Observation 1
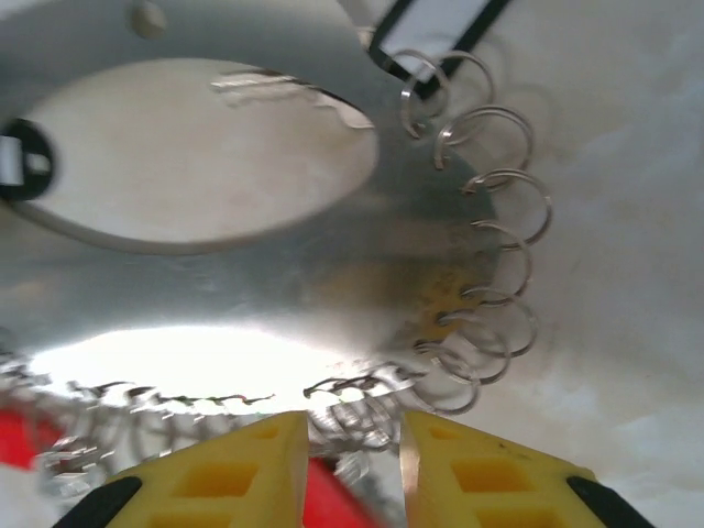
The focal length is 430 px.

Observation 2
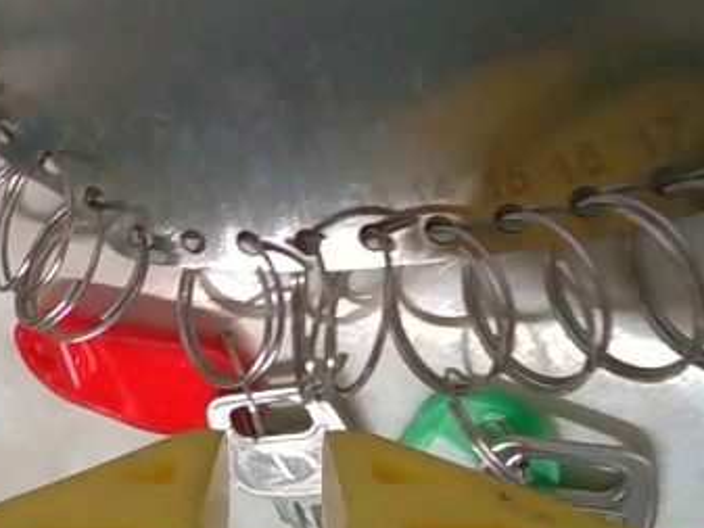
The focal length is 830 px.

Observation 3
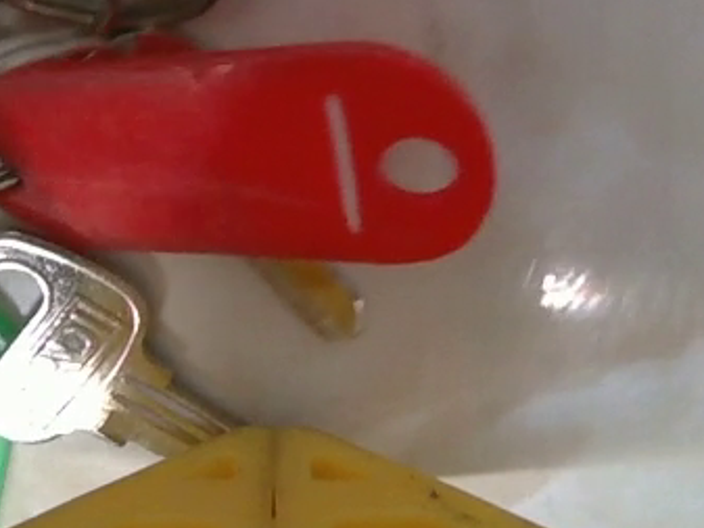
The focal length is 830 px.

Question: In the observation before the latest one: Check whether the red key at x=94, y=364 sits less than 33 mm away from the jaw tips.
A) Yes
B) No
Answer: B

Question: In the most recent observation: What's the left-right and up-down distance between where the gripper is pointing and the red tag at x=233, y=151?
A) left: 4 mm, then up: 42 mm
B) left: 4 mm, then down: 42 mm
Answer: A

